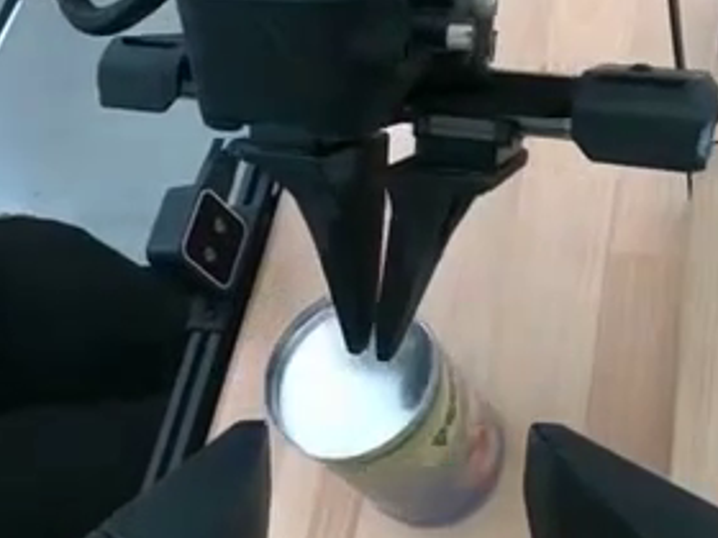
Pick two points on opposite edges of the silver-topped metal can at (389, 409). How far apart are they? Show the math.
Real span ≈ 5.6 cm
Edge pixels: (342, 475), (437, 344)
Span in pixels = sqrt((437 - 342)^2 + (475 - 344)^2) = 162 px
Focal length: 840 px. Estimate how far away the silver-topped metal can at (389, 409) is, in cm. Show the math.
Distance from the camera = focal length * real span / span in pixels = 840 * 5.6 / 162 = 29.0 cm
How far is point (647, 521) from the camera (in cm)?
7.6
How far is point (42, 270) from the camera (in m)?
0.698
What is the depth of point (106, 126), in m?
1.722
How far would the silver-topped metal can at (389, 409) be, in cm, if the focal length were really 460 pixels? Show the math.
Distance from the camera = focal length * real span / span in pixels = 460 * 5.6 / 162 = 15.9 cm
